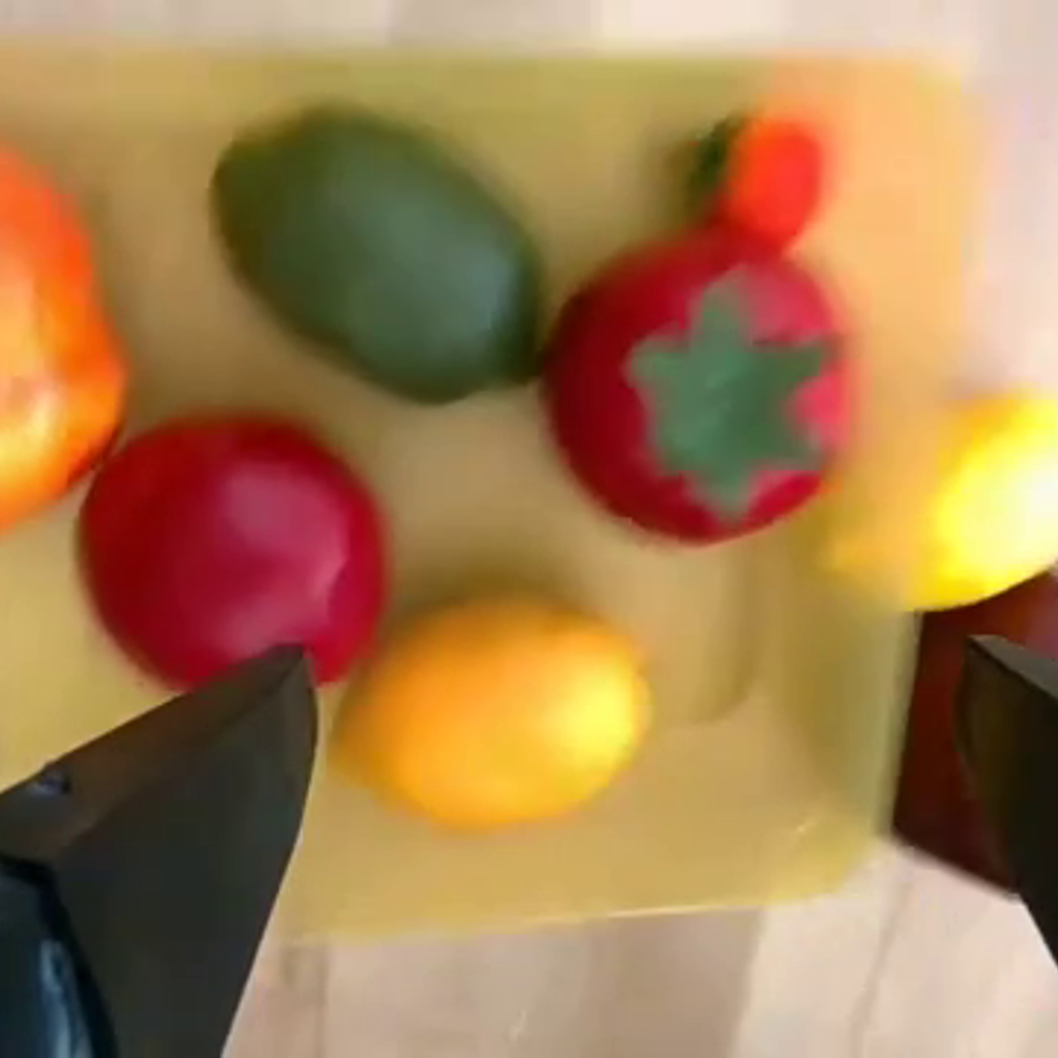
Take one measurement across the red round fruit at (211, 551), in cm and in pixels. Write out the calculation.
Real size ≈ 6.2 cm
Opposite edges: (83, 559), (382, 541)
Apparent size = √((382 − 83)² + (559 − 541)²) = 300 px
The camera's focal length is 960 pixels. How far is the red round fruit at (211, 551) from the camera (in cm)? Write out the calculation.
Depth = focal length × real size ÷ apparent size = 960 × 6.2 ÷ 300 = 19.8 cm
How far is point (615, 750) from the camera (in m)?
0.226
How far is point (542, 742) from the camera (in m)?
0.220
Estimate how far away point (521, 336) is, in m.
0.204
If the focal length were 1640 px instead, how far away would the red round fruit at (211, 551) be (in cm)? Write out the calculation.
Depth = focal length × real size ÷ apparent size = 1640 × 6.2 ÷ 300 = 33.9 cm
